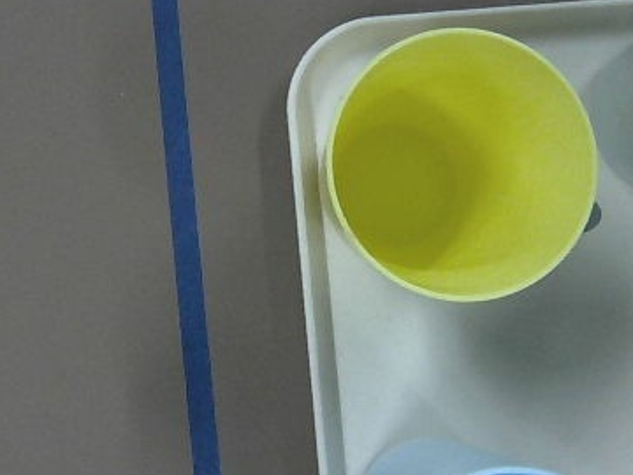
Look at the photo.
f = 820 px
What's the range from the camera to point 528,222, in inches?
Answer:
10.3
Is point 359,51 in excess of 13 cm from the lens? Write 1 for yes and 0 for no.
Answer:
1
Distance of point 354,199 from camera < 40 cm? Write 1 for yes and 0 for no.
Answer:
1
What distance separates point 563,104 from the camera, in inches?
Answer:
9.4
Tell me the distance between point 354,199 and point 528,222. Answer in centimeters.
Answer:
7.1
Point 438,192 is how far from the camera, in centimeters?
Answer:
31.4
